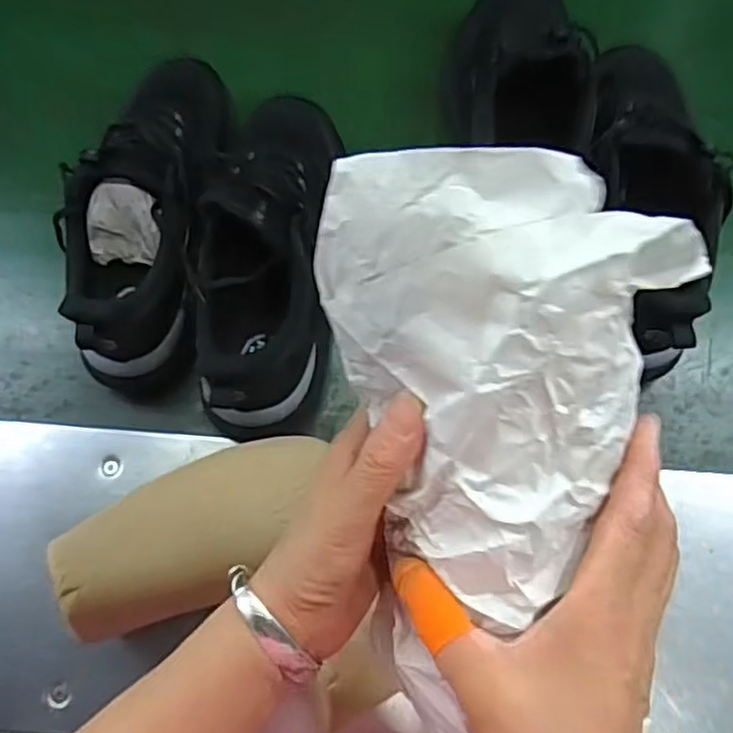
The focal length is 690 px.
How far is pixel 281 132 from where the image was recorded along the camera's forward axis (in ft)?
2.111

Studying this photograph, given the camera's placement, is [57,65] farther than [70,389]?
Yes

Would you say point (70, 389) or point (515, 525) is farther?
point (70, 389)

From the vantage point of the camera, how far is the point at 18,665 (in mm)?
513

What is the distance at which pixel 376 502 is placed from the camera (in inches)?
10.97

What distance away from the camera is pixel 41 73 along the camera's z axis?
74.1 cm

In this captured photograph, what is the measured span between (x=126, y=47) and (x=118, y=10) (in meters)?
0.042

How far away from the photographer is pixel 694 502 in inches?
22.03

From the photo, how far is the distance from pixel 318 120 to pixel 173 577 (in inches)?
16.76

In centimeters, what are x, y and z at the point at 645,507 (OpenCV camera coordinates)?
(10.9, 5.5, 27.2)

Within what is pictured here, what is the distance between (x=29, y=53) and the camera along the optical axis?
0.733 meters

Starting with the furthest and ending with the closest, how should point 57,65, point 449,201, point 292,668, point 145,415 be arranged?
point 57,65, point 145,415, point 292,668, point 449,201

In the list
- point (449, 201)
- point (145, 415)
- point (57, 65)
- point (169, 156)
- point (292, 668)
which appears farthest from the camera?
point (57, 65)

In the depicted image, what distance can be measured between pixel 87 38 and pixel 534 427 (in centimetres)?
74.5

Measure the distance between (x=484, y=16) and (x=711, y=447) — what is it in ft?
1.465

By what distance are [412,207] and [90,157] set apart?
0.345m

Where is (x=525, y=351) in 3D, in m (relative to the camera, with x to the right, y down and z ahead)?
(0.057, -0.005, 0.246)

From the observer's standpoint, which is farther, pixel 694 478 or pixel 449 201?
pixel 694 478

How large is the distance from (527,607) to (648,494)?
0.065 meters

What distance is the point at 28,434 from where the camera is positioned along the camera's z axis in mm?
568

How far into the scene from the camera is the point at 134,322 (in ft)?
1.785

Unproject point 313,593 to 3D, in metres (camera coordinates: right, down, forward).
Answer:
(-0.022, 0.094, 0.284)

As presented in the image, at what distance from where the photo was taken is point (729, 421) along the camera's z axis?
60.4 centimetres
